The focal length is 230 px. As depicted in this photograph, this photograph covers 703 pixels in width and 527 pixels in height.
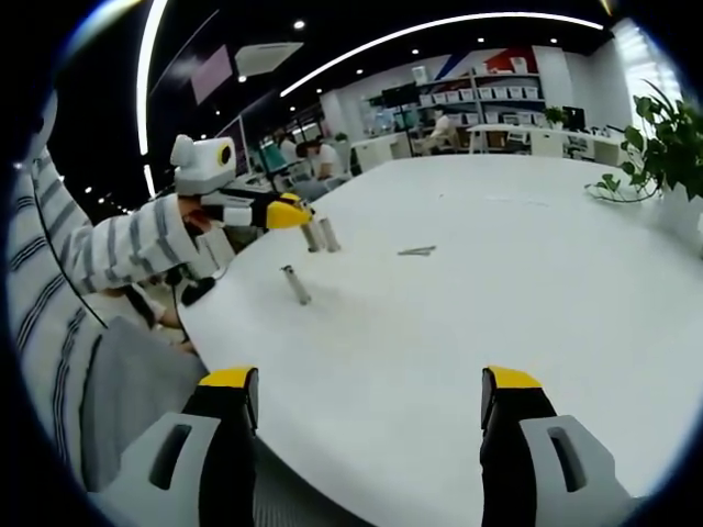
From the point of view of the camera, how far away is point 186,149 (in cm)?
17.9

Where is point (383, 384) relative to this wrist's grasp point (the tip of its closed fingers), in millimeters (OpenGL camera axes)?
(16, -46, -72)

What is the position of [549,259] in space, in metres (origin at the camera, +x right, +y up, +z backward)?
(0.265, 0.013, -0.252)

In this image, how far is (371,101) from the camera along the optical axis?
4494mm

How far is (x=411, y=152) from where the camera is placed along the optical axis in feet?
11.710

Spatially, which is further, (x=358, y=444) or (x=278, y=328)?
(x=278, y=328)

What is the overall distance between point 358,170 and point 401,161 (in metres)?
2.657

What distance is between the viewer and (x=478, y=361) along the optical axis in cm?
18.5

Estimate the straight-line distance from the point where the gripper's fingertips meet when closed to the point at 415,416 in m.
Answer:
0.082

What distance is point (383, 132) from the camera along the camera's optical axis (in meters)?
4.352

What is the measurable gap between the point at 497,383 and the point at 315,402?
0.172m

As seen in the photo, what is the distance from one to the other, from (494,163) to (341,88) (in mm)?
5973

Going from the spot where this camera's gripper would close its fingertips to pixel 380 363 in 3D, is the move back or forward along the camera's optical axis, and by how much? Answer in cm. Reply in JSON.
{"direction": "forward", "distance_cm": 9.2}

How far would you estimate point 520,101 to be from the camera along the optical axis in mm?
2860

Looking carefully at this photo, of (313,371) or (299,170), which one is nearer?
(313,371)

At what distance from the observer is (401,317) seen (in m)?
0.262

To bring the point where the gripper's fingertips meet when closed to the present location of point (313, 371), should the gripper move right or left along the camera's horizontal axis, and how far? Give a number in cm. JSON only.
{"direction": "left", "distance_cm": 5.6}

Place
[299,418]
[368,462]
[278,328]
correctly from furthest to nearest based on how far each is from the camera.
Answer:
[278,328], [299,418], [368,462]

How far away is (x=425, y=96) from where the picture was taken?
3.994 meters

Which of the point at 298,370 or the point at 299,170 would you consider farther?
the point at 299,170

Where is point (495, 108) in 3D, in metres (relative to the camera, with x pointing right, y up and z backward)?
(2.679, 3.223, -3.275)

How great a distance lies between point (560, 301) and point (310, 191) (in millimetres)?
2266

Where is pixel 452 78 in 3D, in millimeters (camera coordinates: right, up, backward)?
(1882, 3997, -3405)

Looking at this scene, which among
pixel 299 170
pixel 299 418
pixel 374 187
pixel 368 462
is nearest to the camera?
pixel 368 462

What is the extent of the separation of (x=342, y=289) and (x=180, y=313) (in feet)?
1.411

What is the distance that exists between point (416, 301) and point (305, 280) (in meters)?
0.198

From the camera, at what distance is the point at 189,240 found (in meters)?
0.236
